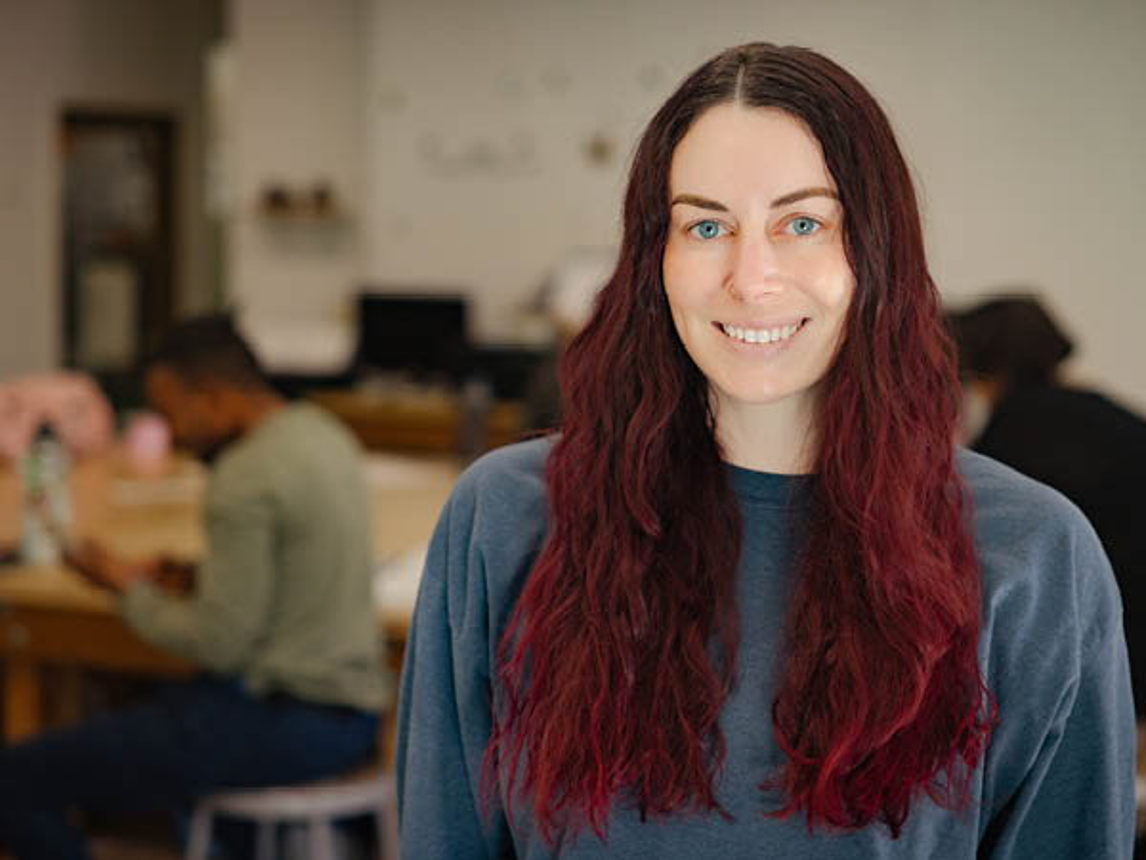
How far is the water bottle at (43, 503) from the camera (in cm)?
284.8
